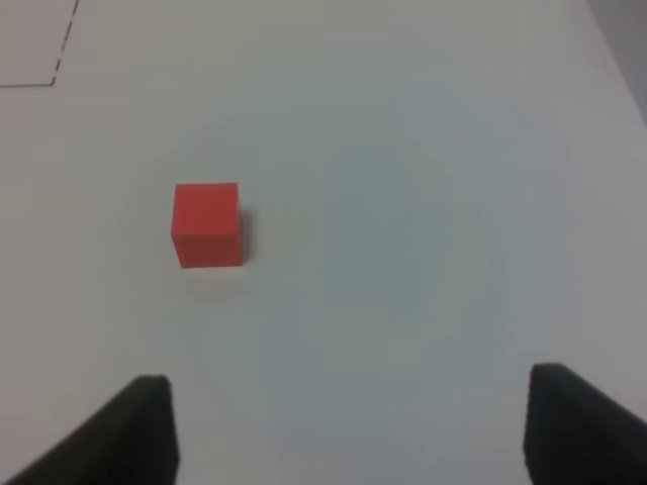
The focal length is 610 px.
The width of the red cube near column 207, row 225 is forty-two millimetres.
The camera is separated from the red cube near column 207, row 225 by three hundred eighty millimetres.
